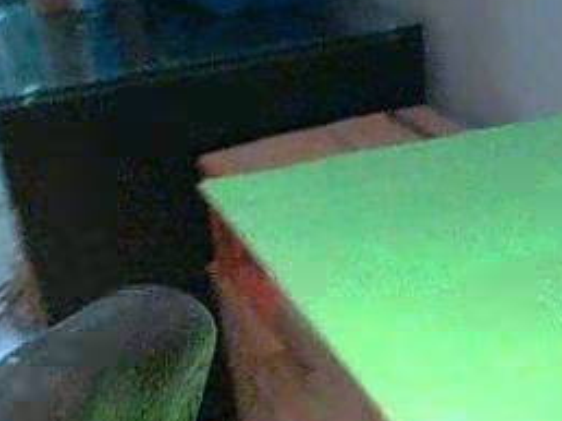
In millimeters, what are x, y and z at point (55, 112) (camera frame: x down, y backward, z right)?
(-99, -958, -228)

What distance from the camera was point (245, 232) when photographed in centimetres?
61.6

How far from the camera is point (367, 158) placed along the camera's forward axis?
2.391ft

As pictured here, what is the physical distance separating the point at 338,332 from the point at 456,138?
315 millimetres

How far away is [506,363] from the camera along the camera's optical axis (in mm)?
455

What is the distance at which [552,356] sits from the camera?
0.457 metres

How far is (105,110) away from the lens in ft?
3.203

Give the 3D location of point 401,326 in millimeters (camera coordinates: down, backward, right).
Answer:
(66, -496, 68)

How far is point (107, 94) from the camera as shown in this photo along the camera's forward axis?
0.970 metres

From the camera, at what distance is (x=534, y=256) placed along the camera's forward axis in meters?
0.553

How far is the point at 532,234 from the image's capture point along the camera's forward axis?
22.90 inches

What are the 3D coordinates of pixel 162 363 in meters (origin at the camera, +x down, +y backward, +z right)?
(0.015, -0.088, -0.011)

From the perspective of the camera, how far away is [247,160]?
98.7cm
